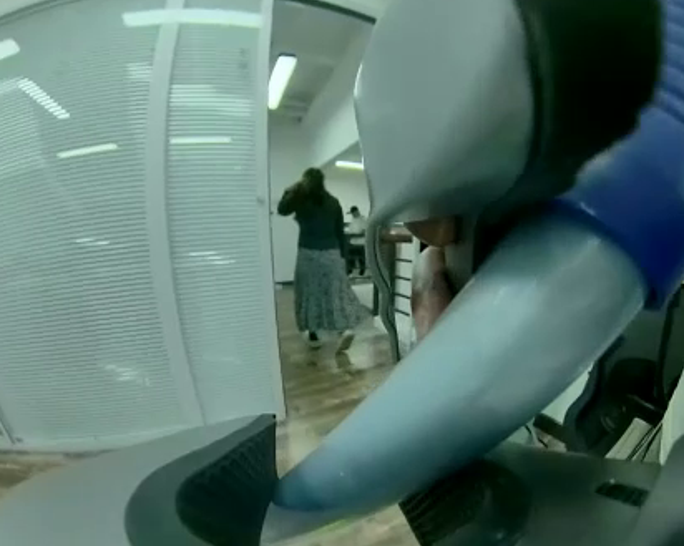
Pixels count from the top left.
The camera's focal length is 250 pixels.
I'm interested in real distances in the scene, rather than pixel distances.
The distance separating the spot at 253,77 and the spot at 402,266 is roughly 7 feet.
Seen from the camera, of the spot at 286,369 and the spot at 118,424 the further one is the spot at 286,369.
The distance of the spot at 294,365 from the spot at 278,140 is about 15 feet.
